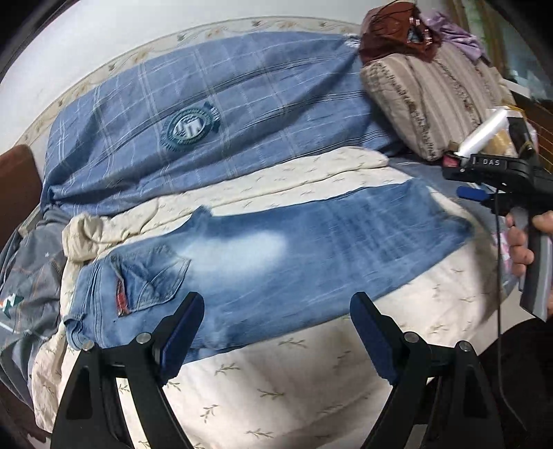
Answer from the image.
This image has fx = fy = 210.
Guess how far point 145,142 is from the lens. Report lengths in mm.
427 mm
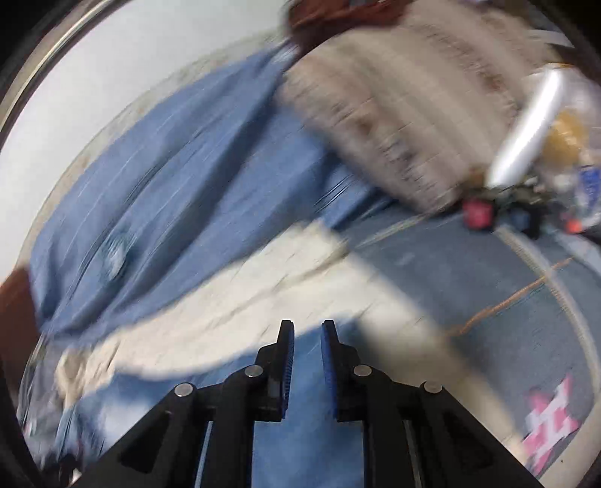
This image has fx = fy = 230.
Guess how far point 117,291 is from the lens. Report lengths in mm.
393 mm
